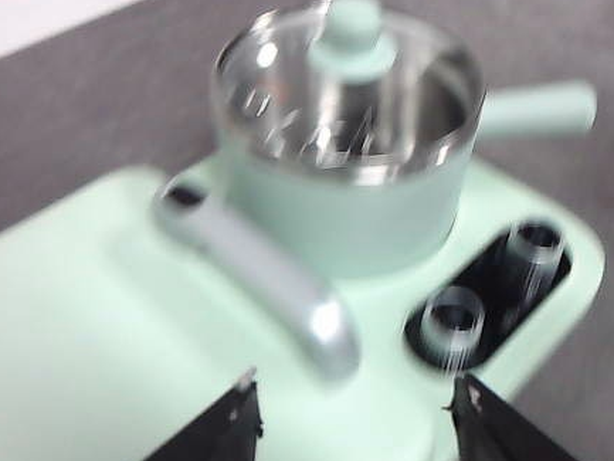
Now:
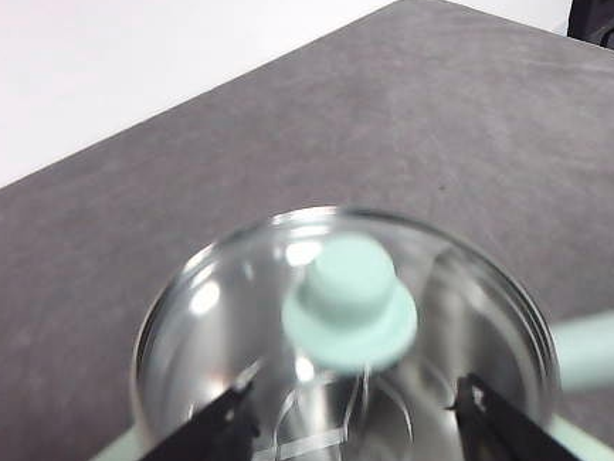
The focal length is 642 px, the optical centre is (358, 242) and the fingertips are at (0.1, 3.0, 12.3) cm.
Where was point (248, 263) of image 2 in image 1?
[294, 36]
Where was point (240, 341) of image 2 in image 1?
[286, 96]
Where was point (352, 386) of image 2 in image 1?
[353, 135]
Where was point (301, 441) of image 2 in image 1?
[318, 154]
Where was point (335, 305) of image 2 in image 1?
[341, 36]
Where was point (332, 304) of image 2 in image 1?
[340, 35]
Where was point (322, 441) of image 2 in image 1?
[332, 154]
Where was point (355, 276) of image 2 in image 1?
[355, 19]
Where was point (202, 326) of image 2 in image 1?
[264, 77]
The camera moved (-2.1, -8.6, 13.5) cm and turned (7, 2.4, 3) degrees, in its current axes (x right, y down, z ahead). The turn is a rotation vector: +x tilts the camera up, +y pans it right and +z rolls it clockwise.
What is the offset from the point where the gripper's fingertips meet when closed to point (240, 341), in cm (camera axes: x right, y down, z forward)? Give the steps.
Match in image 1: (286, 96)
Lens distortion: small
Without the rotation = (286, 96) rotated by (-7, -2.4, -3) degrees = (255, 181)
Parallax in y = 181 - 341 = -160 px
Pixels from centre = 181 - 242 = -61 px
Depth = (focal length * move down - pixels from centre * move ahead) / parallax = (642 * (-8.6) - (-61) * 13.5) / (-160) = (-5521.2 - (-823.5)) / (-160) = -4697.7 / (-160) = 29.4 cm
Right of the camera = (x - centre x) * depth / focal length = (240 - 358) * 29.4 / 642 = -5.4 cm
Down from the camera = (y - centre y) * depth / focal length = (341 - 242) * 29.4 / 642 = 4.5 cm
Offset = (right, down, depth) - fingertips = (-5.4, 4.5, 29.4) - (0.1, 3.0, 12.3) = (-5.5, 1.5, 17.1) cm
Between the fingers? no
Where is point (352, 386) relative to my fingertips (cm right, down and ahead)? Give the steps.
Match in image 1: (353, 135)
Lens distortion: small
Without the rotation = (353, 135) rotated by (-7, -2.4, -3) degrees = (323, 215)
Parallax in y = 215 - 386 = -171 px
Pixels from centre = 215 - 242 = -27 px
Depth = (focal length * move down - pixels from centre * move ahead) / parallax = (642 * (-8.6) - (-27) * 13.5) / (-171) = (-5521.2 - (-364.5)) / (-171) = -5156.7 / (-171) = 30.2 cm
Right of the camera = (x - centre x) * depth / focal length = (352 - 358) * 30.2 / 642 = -0.3 cm
Down from the camera = (y - centre y) * depth / focal length = (386 - 242) * 30.2 / 642 = 6.8 cm
Offset = (right, down, depth) - fingertips = (-0.3, 6.8, 30.2) - (0.1, 3.0, 12.3) = (-0.4, 3.8, 17.9) cm
Between the fingers? no
